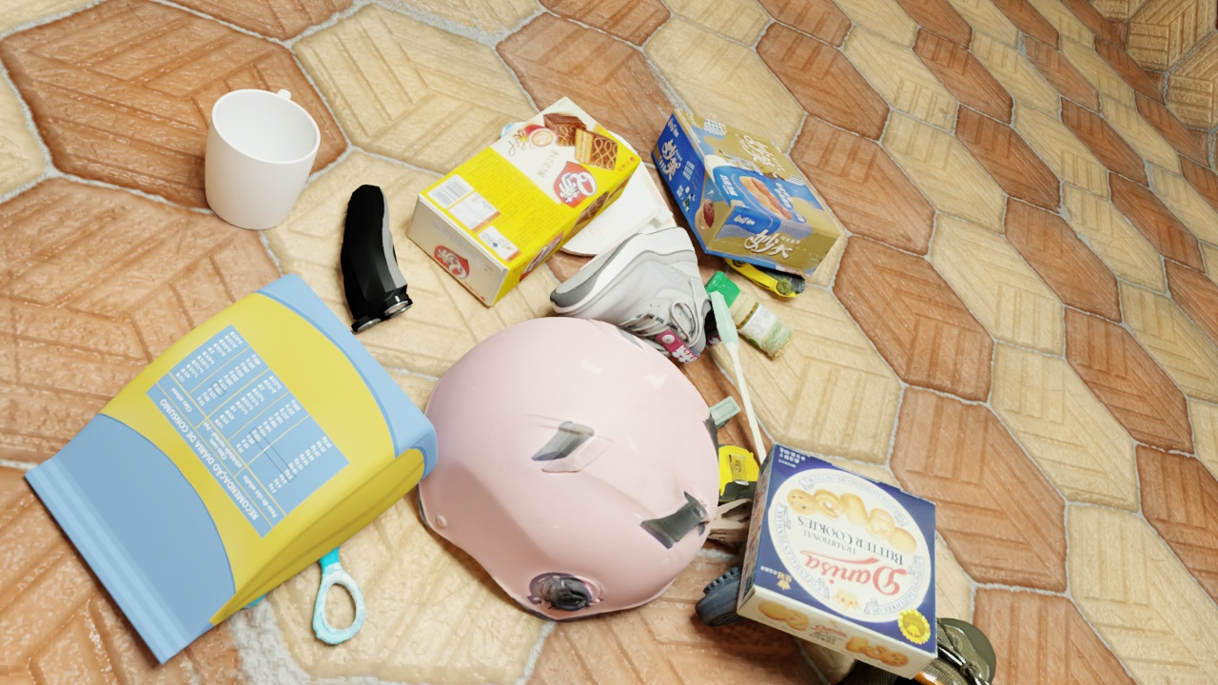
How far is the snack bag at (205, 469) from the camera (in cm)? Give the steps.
Opposite edges: (90, 568), (376, 360)
Physical span ≈ 22.9 cm
Span in the image = √((376 − 90)² + (568 − 360)²) = 354 px
Focal length ≈ 870 px
Distance from the camera = focal length × physical span ÷ span in the image = 870 × 22.9 ÷ 354 = 56.3 cm
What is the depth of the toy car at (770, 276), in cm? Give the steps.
Opposite edges: (727, 264), (805, 283)
Physical span ≈ 9.5 cm
Span in the image = √((805 − 727)² + (283 − 264)²) = 80 px
Distance from the camera = focal length × physical span ÷ span in the image = 870 × 9.5 ÷ 80 = 103.3 cm
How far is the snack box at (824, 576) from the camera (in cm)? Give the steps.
Opposite edges: (749, 529), (936, 600)
Physical span ≈ 15.5 cm
Span in the image = √((936 − 749)² + (600 − 529)²) = 200 px
Distance from the camera = focal length × physical span ÷ span in the image = 870 × 15.5 ÷ 200 = 67.4 cm
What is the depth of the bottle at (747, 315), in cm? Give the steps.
Opposite edges: (705, 283), (785, 347)
Physical span ≈ 11.1 cm
Span in the image = √((785 − 705)² + (347 − 283)²) = 102 px
Distance from the camera = focal length × physical span ÷ span in the image = 870 × 11.1 ÷ 102 = 94.7 cm
